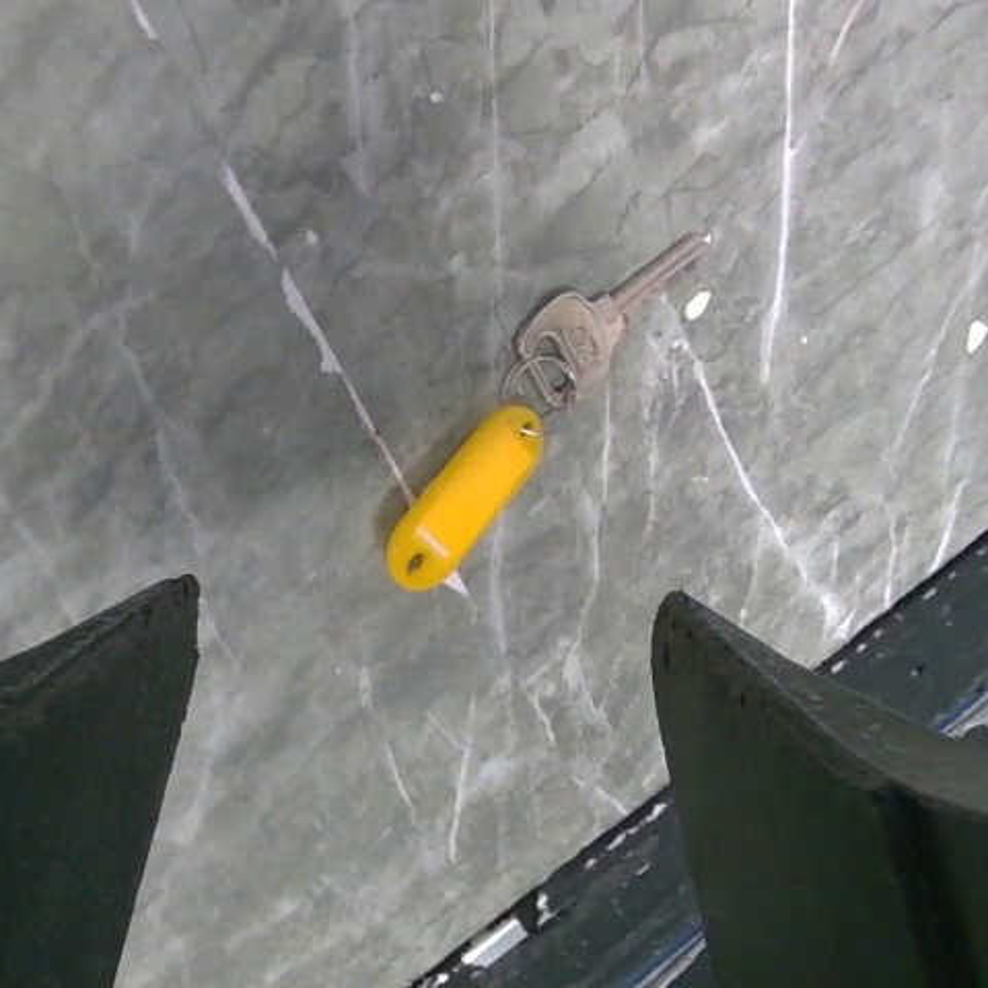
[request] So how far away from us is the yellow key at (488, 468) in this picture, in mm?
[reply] 196 mm
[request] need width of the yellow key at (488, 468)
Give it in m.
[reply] 0.015 m
